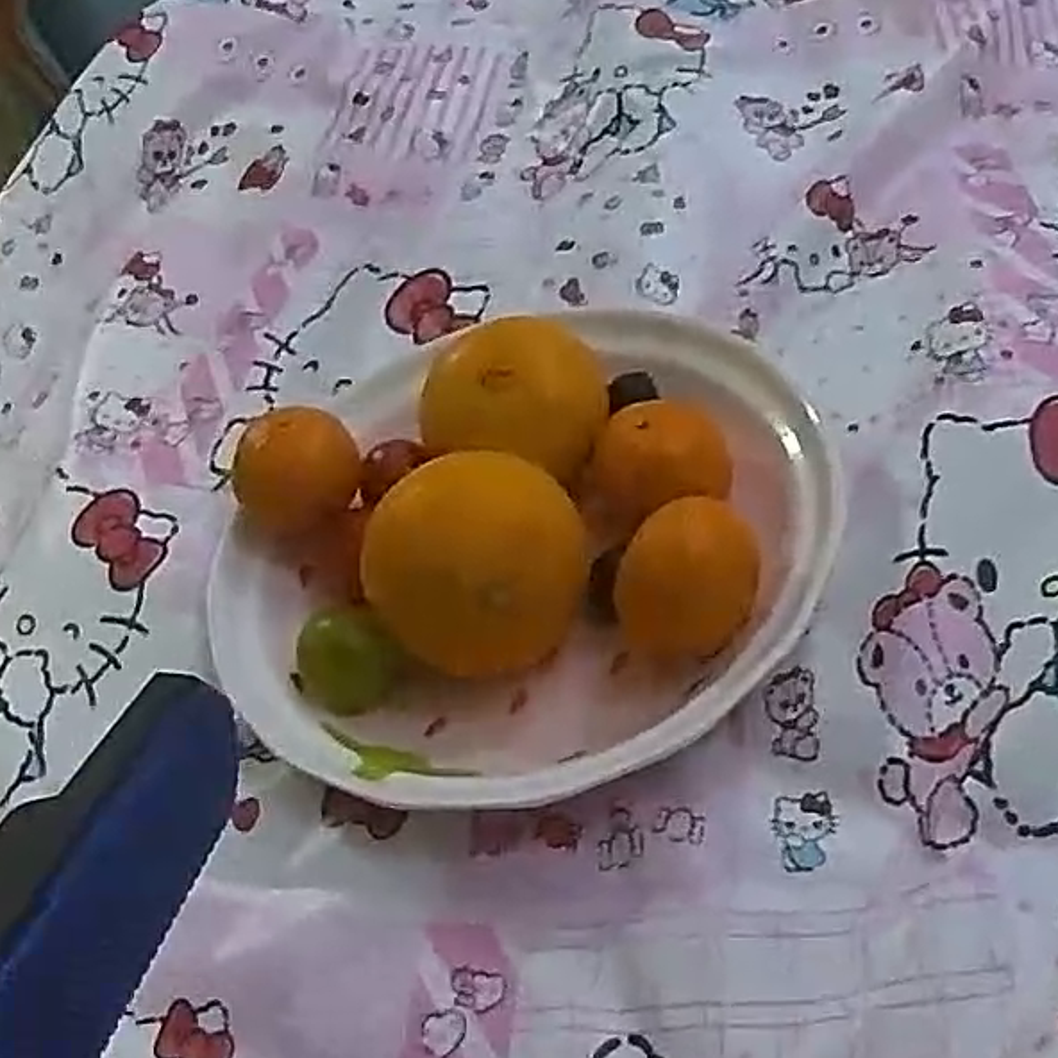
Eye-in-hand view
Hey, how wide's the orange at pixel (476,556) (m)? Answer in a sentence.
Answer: The breadth of the orange at pixel (476,556) is about 0.063 meters.
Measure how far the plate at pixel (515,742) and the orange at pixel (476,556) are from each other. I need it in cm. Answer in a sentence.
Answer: The vector from the plate at pixel (515,742) to the orange at pixel (476,556) has a length of 5.4 centimeters.
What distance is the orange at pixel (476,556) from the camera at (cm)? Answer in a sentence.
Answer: The z-distance from the camera to the orange at pixel (476,556) is 28.5 centimeters.
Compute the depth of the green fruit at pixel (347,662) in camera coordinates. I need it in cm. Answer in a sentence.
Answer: Seen from the camera, the green fruit at pixel (347,662) lies at a depth of 29.7 centimeters.
